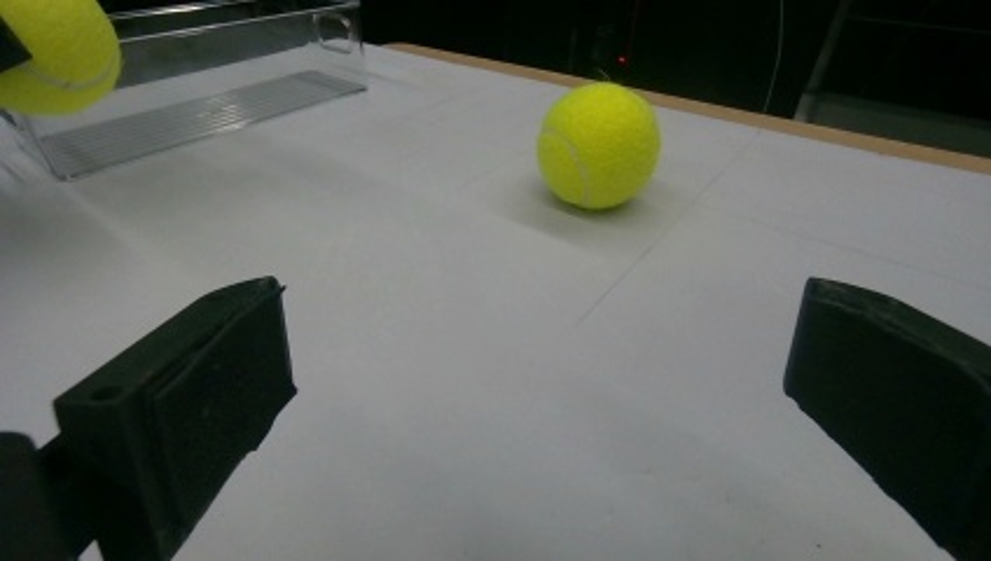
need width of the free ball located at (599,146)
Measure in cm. 6.2
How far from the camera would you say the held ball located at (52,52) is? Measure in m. 0.209
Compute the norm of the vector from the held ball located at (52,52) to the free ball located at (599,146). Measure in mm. 239
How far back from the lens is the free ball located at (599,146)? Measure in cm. 24.8
